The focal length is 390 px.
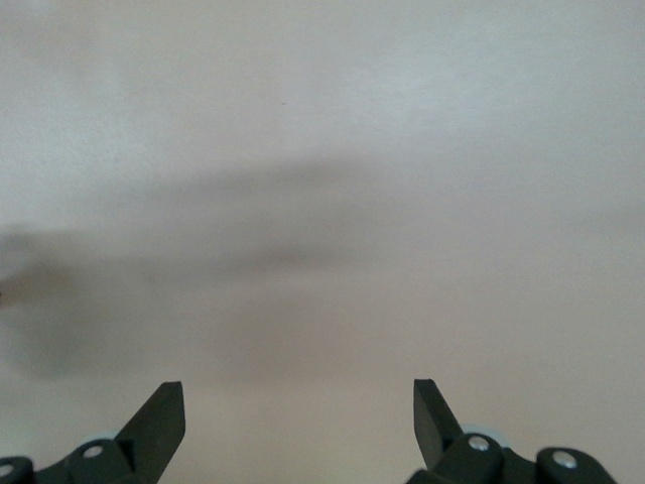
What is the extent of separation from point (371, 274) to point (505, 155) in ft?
0.719

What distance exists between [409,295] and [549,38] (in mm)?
337

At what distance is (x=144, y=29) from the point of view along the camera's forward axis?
460 mm

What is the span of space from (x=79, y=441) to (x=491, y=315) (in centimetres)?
70.3

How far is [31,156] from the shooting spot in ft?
1.717

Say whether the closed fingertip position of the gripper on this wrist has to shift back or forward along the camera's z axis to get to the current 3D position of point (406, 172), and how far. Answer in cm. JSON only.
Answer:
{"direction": "forward", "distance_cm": 31.3}

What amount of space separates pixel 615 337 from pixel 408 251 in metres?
0.297

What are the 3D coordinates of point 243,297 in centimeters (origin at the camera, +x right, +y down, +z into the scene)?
(-11.5, 7.7, 55.1)

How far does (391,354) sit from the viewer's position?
0.552 metres

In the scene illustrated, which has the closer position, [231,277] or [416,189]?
[416,189]

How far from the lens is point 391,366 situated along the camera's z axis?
0.558m

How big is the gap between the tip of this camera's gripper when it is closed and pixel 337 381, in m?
0.437

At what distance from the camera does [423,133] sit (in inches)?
18.16

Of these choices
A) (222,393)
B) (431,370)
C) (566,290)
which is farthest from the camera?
(222,393)

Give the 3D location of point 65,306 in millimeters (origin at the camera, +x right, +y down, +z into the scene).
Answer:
(-395, 95, 588)

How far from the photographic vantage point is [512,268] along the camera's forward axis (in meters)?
0.498

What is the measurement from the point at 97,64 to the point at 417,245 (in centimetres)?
46.0

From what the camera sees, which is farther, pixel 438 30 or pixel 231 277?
pixel 231 277

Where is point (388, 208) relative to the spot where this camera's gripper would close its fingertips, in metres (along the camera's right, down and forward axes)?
(0.091, -0.104, 0.328)

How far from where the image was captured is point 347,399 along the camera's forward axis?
0.582 metres

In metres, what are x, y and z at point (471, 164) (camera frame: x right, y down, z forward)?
(0.175, -0.094, 0.466)

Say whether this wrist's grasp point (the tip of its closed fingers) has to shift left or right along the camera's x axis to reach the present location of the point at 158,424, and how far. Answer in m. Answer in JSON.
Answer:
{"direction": "left", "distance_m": 0.043}

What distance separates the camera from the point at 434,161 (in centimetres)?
47.0

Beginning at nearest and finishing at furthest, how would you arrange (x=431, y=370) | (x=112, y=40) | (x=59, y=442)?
(x=112, y=40), (x=431, y=370), (x=59, y=442)

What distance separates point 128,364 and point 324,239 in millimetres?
375

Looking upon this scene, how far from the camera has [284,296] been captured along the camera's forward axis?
0.544 m

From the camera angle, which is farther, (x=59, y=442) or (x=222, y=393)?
(x=59, y=442)
